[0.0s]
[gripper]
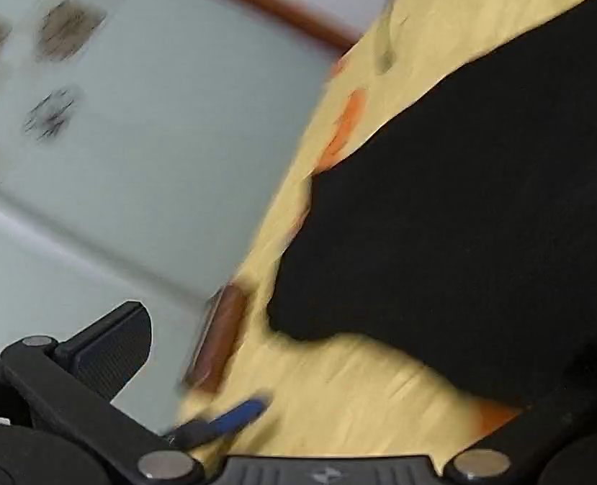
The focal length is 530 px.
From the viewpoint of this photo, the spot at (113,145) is 115.8 centimetres away.
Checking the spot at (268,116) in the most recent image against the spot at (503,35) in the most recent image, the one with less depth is the spot at (503,35) in the most recent image.
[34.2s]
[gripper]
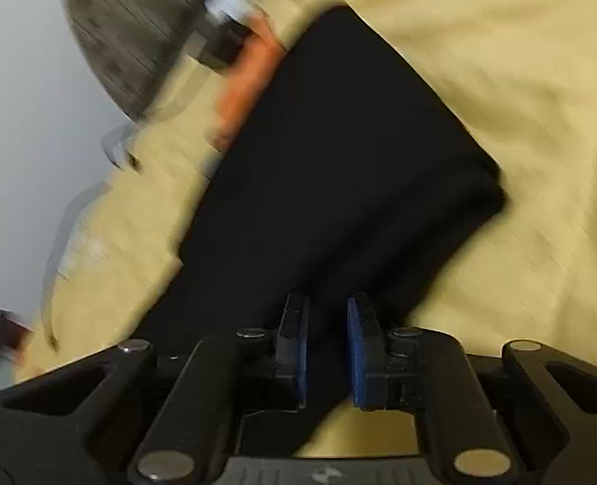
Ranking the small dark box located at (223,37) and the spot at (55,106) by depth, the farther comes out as the spot at (55,106).
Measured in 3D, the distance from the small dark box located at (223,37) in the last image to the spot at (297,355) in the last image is 43.3 centimetres.
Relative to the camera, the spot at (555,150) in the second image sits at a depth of 14.3 centimetres.
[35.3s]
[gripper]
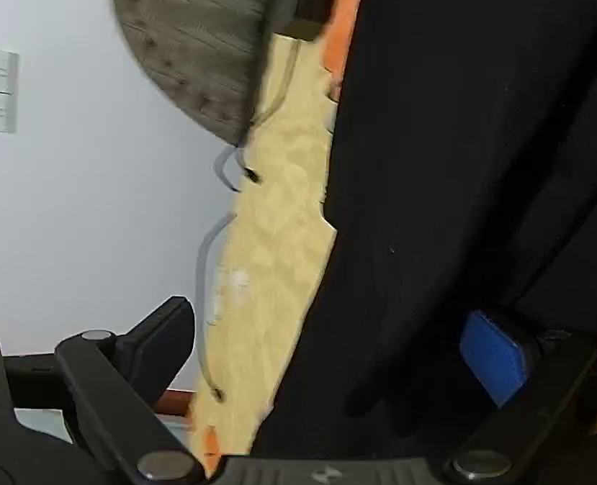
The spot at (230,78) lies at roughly 99.0 centimetres from the camera.
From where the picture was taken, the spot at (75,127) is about 104.8 centimetres away.
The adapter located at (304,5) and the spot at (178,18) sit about 61.5 centimetres from each other.
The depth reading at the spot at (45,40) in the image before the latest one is 98.9 centimetres.
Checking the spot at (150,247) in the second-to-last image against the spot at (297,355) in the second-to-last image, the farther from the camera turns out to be the spot at (150,247) in the second-to-last image.
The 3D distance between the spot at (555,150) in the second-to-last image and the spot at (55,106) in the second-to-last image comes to 114.8 centimetres.
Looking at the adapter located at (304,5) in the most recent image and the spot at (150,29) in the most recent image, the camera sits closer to the adapter located at (304,5) in the most recent image.
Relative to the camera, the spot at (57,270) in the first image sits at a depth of 107.9 centimetres.
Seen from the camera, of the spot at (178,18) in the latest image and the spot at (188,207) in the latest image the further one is the spot at (188,207) in the latest image.
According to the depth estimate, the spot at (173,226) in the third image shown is 119.2 centimetres from the camera.
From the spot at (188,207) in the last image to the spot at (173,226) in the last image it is 5.9 centimetres.
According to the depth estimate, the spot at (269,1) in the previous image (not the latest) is 44.4 centimetres from the camera.
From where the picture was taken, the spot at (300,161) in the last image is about 38.3 centimetres away.
